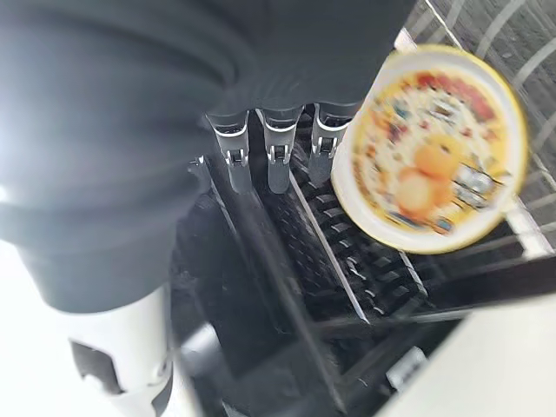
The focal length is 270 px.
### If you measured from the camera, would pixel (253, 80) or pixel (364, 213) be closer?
pixel (253, 80)

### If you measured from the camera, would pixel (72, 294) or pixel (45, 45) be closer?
pixel (45, 45)

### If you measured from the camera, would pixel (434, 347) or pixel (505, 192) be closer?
pixel (505, 192)

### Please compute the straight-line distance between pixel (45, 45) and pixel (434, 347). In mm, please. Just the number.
351

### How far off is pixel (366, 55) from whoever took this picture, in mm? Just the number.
69

